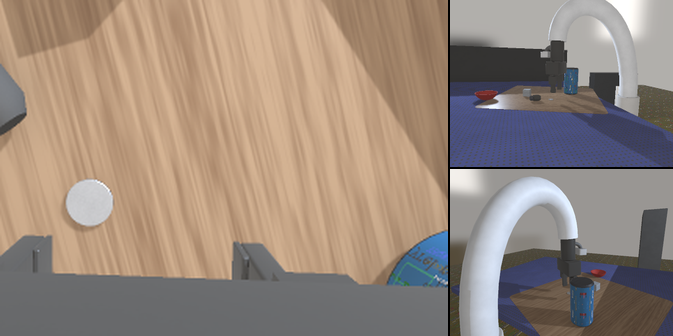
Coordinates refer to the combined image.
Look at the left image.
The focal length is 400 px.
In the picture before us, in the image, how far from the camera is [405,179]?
181 millimetres

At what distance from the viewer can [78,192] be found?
15.6 cm

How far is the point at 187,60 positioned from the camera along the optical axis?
15.9 centimetres

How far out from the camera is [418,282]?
16.6cm

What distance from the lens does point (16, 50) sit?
147 mm

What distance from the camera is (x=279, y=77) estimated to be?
0.547 ft
